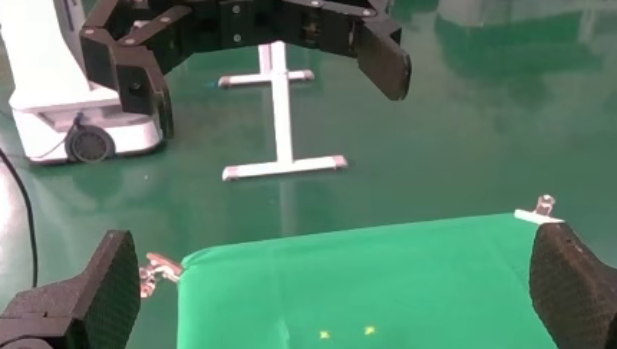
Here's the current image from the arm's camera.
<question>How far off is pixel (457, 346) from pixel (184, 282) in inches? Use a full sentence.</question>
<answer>Measured point to point, pixel (184, 282) and pixel (457, 346) are 15.1 in apart.</answer>
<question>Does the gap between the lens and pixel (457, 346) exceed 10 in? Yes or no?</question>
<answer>yes</answer>
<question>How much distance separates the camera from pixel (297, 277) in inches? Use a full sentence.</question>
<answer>The distance between the camera and pixel (297, 277) comes out to 35.0 in.</answer>
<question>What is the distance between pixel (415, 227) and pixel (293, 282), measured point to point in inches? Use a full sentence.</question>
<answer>Measured point to point, pixel (415, 227) and pixel (293, 282) are 9.1 in apart.</answer>
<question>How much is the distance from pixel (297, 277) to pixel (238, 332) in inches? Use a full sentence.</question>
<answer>The vector from pixel (297, 277) to pixel (238, 332) has a length of 5.2 in.</answer>
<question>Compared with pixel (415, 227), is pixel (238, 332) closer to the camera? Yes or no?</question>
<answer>yes</answer>
